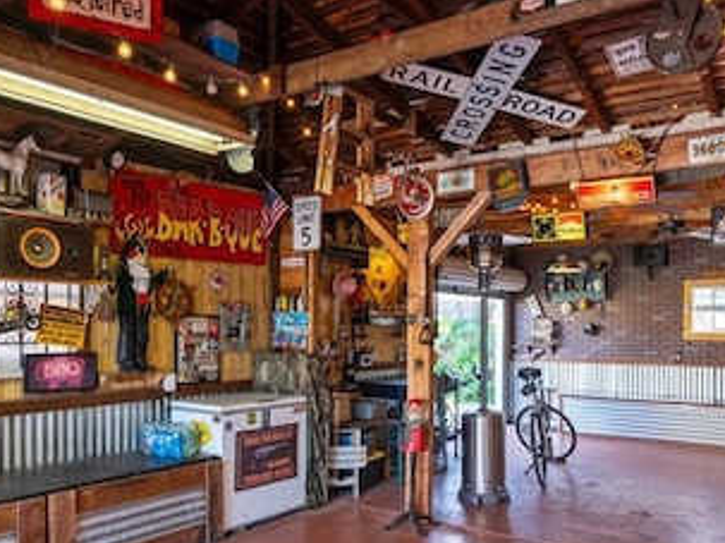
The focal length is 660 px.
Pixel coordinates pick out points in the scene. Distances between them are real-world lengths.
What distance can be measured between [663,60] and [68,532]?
15.1 ft

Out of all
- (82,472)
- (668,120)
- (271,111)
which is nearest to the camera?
(82,472)

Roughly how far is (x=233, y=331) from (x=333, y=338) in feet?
4.15

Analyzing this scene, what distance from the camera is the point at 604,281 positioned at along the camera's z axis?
35.5ft

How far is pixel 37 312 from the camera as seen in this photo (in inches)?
191

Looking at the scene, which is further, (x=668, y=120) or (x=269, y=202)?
(x=269, y=202)

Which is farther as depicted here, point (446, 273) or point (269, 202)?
point (446, 273)

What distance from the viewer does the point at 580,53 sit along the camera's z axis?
5.22 m

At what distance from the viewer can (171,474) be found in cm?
475

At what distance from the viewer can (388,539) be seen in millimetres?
5108

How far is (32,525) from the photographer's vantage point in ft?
12.7

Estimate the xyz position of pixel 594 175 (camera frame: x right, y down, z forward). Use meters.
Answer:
(1.89, -0.75, 5.39)

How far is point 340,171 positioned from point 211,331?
1876 millimetres

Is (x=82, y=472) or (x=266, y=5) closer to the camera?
(x=82, y=472)

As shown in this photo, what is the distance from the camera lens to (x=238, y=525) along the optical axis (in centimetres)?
526

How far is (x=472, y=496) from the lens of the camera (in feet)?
20.5

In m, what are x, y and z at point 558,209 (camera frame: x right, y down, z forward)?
(1.81, -0.54, 6.07)

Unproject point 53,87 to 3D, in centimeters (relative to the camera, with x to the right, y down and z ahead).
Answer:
(-168, -98, 386)

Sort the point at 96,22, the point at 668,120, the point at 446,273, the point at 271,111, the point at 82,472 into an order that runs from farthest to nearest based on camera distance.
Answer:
the point at 446,273, the point at 271,111, the point at 668,120, the point at 82,472, the point at 96,22

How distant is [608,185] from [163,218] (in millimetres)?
3690

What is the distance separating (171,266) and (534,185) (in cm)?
322

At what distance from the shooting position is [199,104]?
4.67m

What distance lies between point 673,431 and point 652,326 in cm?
171
